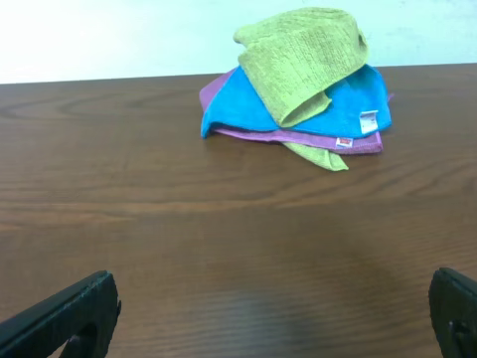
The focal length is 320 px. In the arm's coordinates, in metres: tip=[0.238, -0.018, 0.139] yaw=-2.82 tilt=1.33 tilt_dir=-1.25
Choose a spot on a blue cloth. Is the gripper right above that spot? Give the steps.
Blue cloth: at (357, 93)
Where the gripper would land: below the picture
Gap right in the picture ≈ 0.106 m
Gap up in the picture ≈ 0.319 m
Picture right, in the arm's axes = (cos(yaw), sin(yaw)) = (cos(-2.82), sin(-2.82)) = (-0.949, -0.316)
Picture up, in the arm's axes = (-sin(yaw), cos(yaw)) = (0.316, -0.949)
Move = gap right × picture right + gap up × picture up = 0.106 × (-0.949, -0.316) + 0.319 × (0.316, -0.949) = (0.000, -0.336) m
New position = tip + move = (0.238, -0.018) + (0.000, -0.336) = (0.238, -0.354) m
Distance to move = √(0.000² + (-0.336)²) = 0.336 m
Lined up (within 0.02 m)? 0.336 ≥ 0.02, so no
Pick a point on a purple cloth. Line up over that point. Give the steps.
Purple cloth: at (368, 144)
Where the gripper would land: below the picture
Gap right in the picture ≈ 0.116 m
Gap up in the picture ≈ 0.273 m
Picture right, in the arm's axes = (cos(yaw), sin(yaw)) = (cos(-2.82), sin(-2.82)) = (-0.949, -0.316)
Picture up, in the arm's axes = (-sin(yaw), cos(yaw)) = (0.316, -0.949)
Move = gap right × picture right + gap up × picture up = 0.116 × (-0.949, -0.316) + 0.273 × (0.316, -0.949) = (-0.024, -0.296) m
New position = tip + move = (0.238, -0.018) + (-0.024, -0.296) = (0.214, -0.314) m
Distance to move = √((-0.024)² + (-0.296)²) = 0.297 m
Lined up to begin with (within 0.02 m)? 0.297 ≥ 0.02, so no
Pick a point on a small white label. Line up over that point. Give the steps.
Small white label: at (368, 115)
Where the gripper would land: below the picture
Gap right in the picture ≈ 0.119 m
Gap up in the picture ≈ 0.304 m
Picture right, in the arm's axes = (cos(yaw), sin(yaw)) = (cos(-2.82), sin(-2.82)) = (-0.949, -0.316)
Picture up, in the arm's axes = (-sin(yaw), cos(yaw)) = (0.316, -0.949)
Move = gap right × picture right + gap up × picture up = 0.119 × (-0.949, -0.316) + 0.304 × (0.316, -0.949) = (-0.017, -0.326) m
New position = tip + move = (0.238, -0.018) + (-0.017, -0.326) = (0.221, -0.344) m
Distance to move = √((-0.017)² + (-0.326)²) = 0.326 m
Lined up to begin with (within 0.02 m)? 0.326 ≥ 0.02, so no
